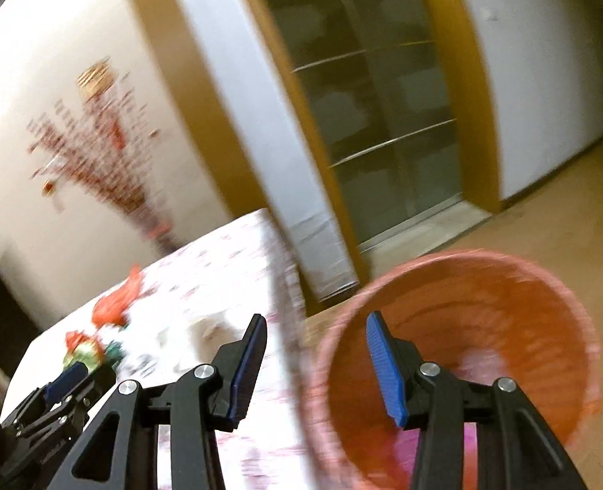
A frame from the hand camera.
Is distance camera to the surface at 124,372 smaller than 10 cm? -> no
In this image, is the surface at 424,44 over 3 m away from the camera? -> no
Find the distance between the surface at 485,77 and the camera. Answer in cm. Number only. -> 89.3
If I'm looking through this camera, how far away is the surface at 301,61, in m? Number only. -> 1.026
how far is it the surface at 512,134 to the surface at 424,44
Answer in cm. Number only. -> 72.4
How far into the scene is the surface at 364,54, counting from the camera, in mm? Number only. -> 1054
